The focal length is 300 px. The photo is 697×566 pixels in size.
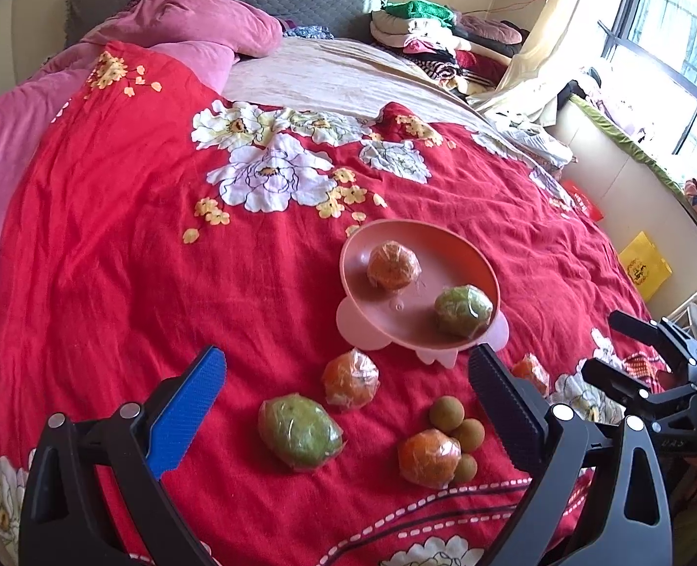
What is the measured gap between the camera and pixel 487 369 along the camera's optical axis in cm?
9.4

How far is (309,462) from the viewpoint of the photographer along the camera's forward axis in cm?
15.2

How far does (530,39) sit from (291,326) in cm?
201.3

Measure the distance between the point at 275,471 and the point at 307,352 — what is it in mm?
91

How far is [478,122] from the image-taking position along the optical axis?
709 millimetres

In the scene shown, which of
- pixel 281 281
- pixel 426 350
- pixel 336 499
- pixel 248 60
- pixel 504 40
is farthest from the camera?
pixel 504 40

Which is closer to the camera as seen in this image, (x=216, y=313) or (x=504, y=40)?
(x=216, y=313)

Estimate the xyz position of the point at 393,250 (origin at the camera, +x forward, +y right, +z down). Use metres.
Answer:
(0.247, 0.037, -0.027)

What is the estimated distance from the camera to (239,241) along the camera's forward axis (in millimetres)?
257

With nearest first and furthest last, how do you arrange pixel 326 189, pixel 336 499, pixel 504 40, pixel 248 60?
pixel 336 499 < pixel 326 189 < pixel 248 60 < pixel 504 40

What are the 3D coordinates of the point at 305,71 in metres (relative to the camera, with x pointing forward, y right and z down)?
(0.716, -0.123, -0.615)

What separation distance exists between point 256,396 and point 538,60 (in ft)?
6.289

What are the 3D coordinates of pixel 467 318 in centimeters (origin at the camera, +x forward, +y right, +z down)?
(23.3, 9.7, 3.0)

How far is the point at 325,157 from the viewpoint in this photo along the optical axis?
385mm

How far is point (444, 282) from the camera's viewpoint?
28.7cm

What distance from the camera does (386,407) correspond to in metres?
0.206

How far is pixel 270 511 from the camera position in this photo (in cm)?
13.9

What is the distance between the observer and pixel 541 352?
0.244 m

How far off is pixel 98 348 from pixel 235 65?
886 mm

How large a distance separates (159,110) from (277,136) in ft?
0.556

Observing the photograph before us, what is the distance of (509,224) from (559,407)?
34.5 centimetres

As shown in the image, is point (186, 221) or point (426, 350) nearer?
point (426, 350)

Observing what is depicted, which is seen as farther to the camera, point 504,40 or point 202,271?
point 504,40
